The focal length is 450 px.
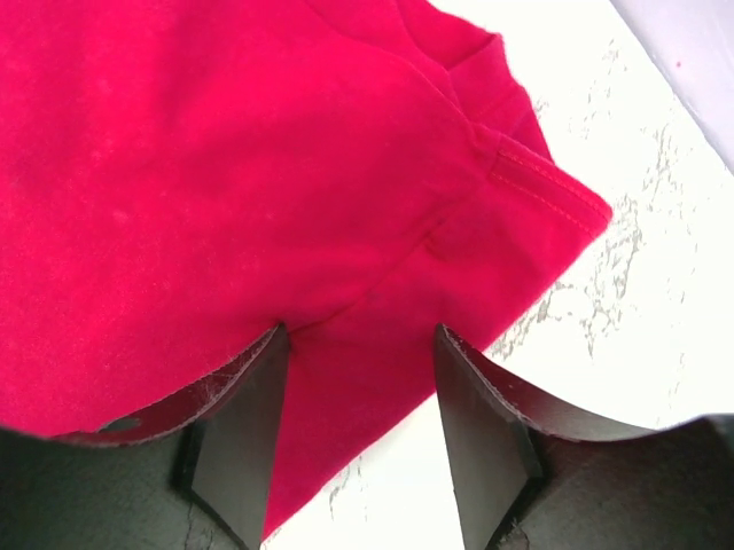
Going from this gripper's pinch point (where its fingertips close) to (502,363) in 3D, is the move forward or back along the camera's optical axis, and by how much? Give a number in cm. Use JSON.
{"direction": "forward", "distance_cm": 3.6}

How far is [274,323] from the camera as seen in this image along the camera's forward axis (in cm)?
15.3

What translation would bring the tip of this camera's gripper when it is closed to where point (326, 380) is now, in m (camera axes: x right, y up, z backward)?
(-0.012, -0.016, -0.010)

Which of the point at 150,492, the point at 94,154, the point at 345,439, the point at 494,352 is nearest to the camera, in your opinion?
the point at 150,492

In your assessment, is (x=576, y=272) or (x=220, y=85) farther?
(x=576, y=272)

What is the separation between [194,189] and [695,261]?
220 millimetres

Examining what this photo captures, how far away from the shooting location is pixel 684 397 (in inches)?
8.61

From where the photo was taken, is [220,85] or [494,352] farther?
[494,352]

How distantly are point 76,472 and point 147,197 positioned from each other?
108mm

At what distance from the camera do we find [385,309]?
0.515 feet

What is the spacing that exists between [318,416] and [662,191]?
17.6 centimetres

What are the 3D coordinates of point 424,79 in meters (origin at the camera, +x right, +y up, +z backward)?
(0.020, 0.065, -0.148)

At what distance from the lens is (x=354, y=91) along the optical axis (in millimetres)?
144

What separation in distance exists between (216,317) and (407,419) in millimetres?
84

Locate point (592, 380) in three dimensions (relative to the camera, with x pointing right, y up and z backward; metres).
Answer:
(0.102, -0.047, -0.200)

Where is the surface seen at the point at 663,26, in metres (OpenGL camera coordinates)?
(0.117, 0.098, -0.174)

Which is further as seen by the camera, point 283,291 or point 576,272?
point 576,272

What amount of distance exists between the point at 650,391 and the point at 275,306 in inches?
7.19

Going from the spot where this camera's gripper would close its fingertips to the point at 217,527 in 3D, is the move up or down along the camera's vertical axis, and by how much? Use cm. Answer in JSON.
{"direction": "down", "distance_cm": 2.5}

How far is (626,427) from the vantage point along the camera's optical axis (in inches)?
2.78

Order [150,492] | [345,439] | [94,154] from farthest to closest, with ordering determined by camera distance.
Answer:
[345,439]
[94,154]
[150,492]

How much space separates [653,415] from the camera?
8.44 inches

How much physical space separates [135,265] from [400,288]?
3.39 inches

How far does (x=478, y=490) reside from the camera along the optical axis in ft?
0.30

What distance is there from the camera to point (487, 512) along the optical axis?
8.6 centimetres

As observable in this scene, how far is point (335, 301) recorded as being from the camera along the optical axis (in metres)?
0.15

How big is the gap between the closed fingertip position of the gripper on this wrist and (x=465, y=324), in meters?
0.04
